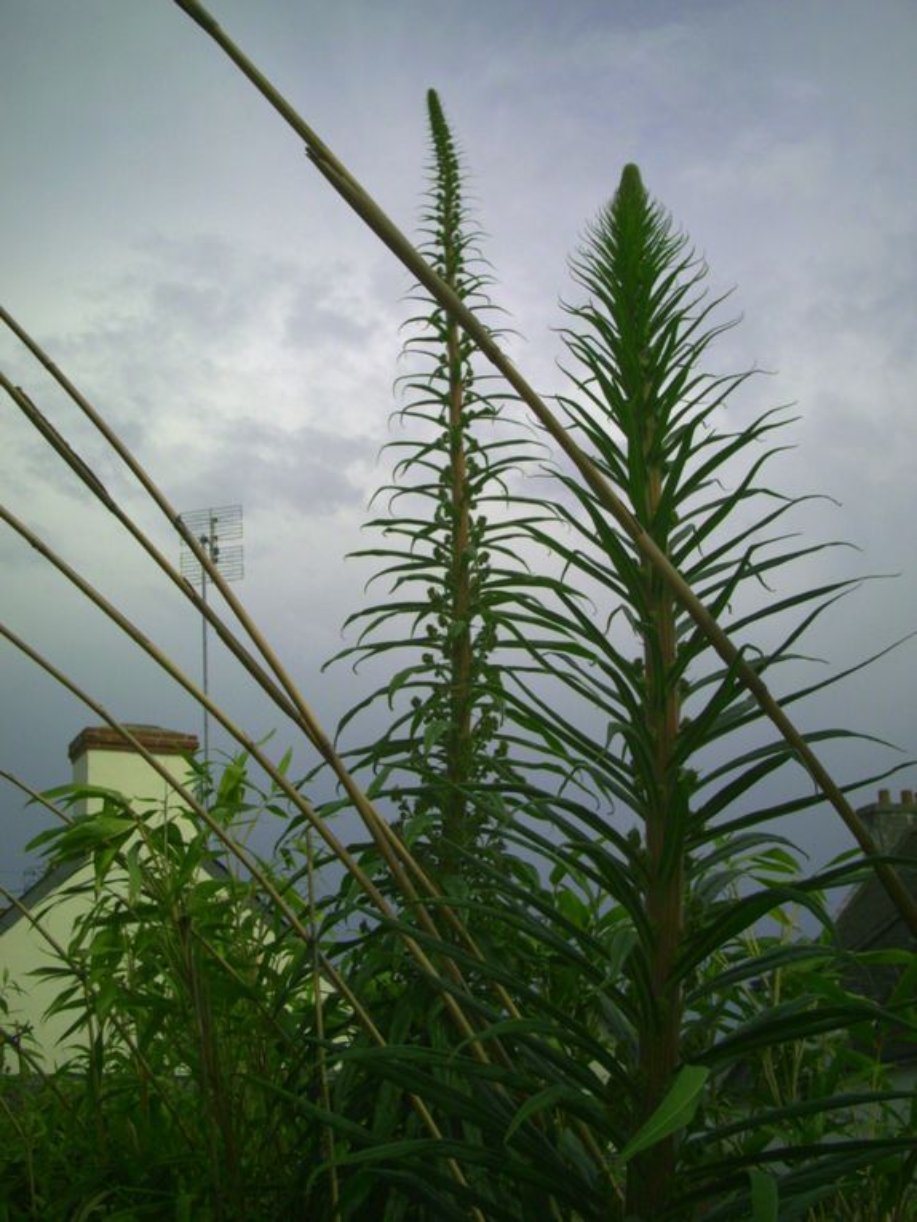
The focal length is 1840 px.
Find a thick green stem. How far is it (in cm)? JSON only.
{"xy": [658, 874], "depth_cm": 321.5}
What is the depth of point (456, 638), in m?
3.79
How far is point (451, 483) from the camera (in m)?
4.00
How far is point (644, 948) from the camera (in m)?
3.19
